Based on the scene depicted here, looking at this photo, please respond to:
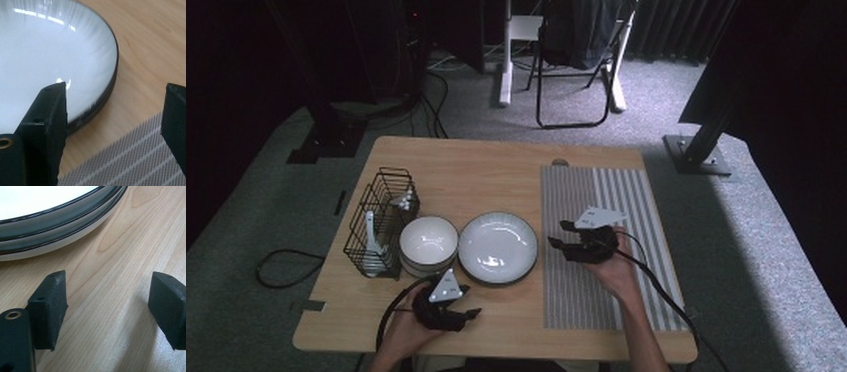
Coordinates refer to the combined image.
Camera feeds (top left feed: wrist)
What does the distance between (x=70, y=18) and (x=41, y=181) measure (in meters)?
0.214

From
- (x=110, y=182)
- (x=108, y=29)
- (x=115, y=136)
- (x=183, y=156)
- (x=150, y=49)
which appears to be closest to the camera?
(x=183, y=156)

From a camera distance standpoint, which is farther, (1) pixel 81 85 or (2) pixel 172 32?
(2) pixel 172 32

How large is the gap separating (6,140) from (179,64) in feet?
0.786

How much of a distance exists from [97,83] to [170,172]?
9.4 centimetres

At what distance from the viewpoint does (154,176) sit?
7.53 inches

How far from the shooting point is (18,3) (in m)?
0.262

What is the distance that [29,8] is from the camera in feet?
0.870

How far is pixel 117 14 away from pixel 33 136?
0.282m

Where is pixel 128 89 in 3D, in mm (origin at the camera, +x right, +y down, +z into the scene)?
(36, -4, 245)

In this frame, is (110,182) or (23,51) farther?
(23,51)

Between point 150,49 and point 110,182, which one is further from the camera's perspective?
point 150,49

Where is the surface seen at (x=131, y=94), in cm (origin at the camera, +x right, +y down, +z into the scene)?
(3.8, 0.2, 24.1)

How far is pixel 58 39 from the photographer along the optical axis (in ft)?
0.861

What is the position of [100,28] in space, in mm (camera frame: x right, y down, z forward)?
(7, -65, 240)

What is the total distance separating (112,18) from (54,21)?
3.46 inches

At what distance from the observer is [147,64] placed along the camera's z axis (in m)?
0.268

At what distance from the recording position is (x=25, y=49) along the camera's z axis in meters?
0.256

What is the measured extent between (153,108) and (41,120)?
0.570 feet

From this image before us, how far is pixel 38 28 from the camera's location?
0.268 metres

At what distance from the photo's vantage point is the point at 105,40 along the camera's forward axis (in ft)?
0.760

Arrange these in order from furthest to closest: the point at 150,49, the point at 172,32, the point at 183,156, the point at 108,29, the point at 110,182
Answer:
the point at 172,32 > the point at 150,49 > the point at 108,29 > the point at 110,182 > the point at 183,156

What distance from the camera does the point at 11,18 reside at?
0.265m
